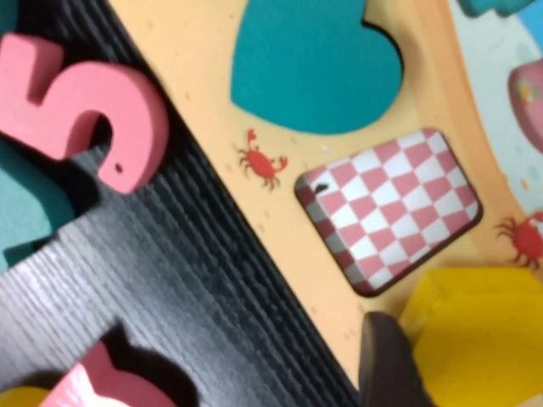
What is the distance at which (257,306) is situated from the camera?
0.131 metres

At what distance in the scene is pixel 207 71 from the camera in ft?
0.361

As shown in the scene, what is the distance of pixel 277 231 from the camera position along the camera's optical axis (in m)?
0.120

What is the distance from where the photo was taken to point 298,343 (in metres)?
0.133

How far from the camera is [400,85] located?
100 millimetres

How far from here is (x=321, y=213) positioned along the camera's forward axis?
0.119 meters

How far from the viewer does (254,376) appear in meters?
0.137

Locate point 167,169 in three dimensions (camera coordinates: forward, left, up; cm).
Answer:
(12.4, 2.4, 1.0)

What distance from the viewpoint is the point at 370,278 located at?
0.122 meters

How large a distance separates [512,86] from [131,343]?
111 millimetres

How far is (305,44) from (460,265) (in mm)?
59

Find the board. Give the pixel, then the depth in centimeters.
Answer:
[212, 144], 11.5 centimeters

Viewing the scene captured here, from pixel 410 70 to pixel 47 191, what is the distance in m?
0.085

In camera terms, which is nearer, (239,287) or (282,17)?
(282,17)

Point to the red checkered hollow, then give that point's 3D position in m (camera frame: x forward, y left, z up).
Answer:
[391, 209], at (0.117, -0.029, 0.000)

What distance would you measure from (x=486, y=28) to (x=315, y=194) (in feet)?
0.158

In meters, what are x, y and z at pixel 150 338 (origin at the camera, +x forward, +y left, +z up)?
(0.137, 0.030, -0.035)

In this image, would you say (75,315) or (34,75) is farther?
(75,315)
